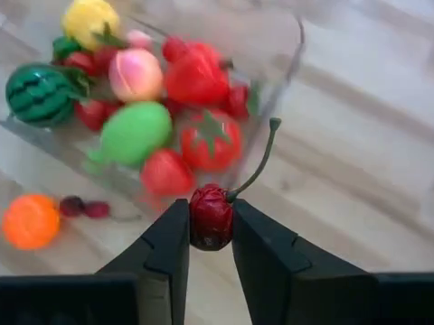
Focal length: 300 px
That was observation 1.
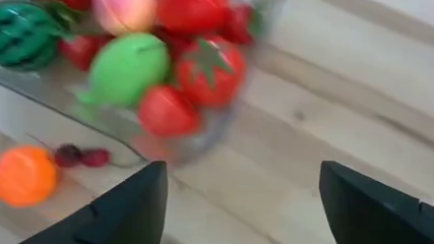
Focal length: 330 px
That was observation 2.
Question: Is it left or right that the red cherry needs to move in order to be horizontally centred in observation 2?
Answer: right

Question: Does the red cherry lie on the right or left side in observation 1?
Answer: left

